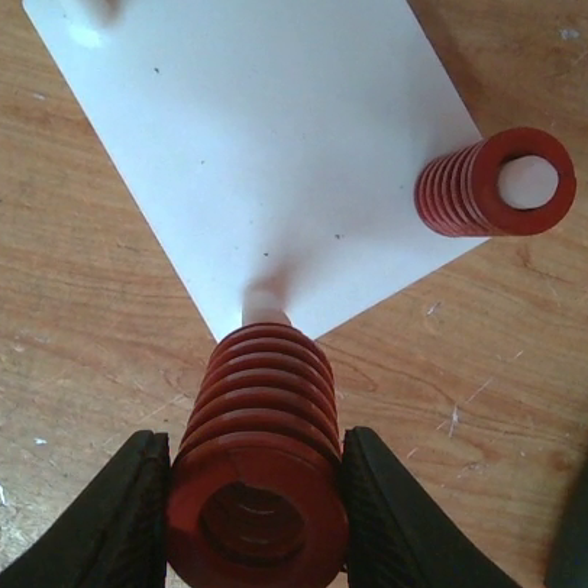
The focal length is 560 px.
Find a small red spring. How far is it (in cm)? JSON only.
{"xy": [254, 513], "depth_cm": 9.3}
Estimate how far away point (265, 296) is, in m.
0.202
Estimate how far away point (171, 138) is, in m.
0.201
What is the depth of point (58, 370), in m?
0.219
